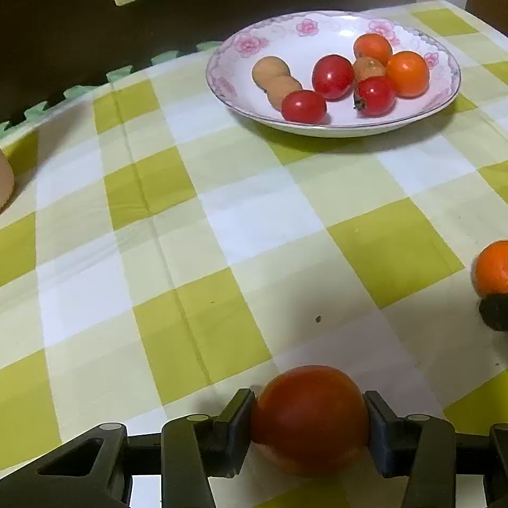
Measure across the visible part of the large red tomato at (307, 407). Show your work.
Actual size ≈ 3.7 cm
Edges: (304, 366), (314, 475)
Apparent size = √((314 - 304)² + (475 - 366)²) = 109 px
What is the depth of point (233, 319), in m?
0.19
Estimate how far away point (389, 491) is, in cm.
15.3
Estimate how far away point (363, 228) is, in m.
0.22
